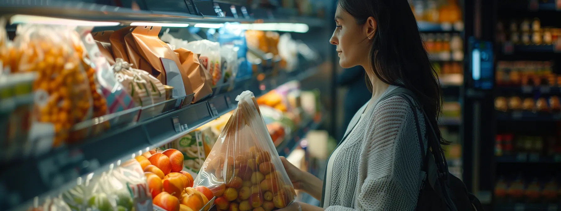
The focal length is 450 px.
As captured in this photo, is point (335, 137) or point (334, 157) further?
point (335, 137)

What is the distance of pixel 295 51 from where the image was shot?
3.46m

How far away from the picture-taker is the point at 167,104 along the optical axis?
3.84 feet

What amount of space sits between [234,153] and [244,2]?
3.43 feet

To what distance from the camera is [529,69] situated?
15.0ft

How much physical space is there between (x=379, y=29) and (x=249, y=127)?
1.63 ft

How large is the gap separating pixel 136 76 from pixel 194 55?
0.42m

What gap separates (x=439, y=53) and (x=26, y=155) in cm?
482

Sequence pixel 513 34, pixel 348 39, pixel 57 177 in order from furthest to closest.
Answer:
1. pixel 513 34
2. pixel 348 39
3. pixel 57 177

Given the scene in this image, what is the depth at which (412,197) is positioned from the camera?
1274 mm

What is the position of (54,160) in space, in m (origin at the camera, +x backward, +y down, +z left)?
(-0.74, 0.09, 0.37)

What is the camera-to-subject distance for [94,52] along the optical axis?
1.05 meters

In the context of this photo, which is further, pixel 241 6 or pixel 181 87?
pixel 241 6

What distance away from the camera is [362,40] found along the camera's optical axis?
1.46 meters

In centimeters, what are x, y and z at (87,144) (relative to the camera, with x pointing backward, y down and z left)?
(-84, 7, 36)

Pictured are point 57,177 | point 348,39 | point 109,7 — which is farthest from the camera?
point 348,39

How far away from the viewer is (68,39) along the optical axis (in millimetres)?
896

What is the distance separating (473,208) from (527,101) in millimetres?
3717

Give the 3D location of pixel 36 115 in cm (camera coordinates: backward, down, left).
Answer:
(-72, 2, 39)

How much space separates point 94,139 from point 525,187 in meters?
4.84

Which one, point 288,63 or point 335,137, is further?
point 335,137

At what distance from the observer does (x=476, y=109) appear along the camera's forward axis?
409 cm

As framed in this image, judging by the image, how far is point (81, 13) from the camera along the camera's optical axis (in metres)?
0.84
